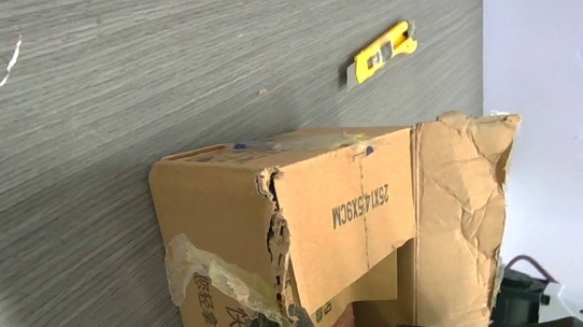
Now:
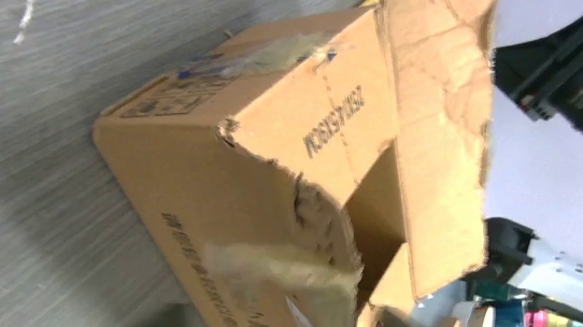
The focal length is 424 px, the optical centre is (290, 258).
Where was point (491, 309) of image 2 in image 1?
out of view
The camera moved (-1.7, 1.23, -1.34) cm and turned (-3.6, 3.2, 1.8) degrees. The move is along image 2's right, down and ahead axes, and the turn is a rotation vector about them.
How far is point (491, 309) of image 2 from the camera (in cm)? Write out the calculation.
Match in image 1: out of view, so can't triangulate
Depth ≈ 90.7 cm
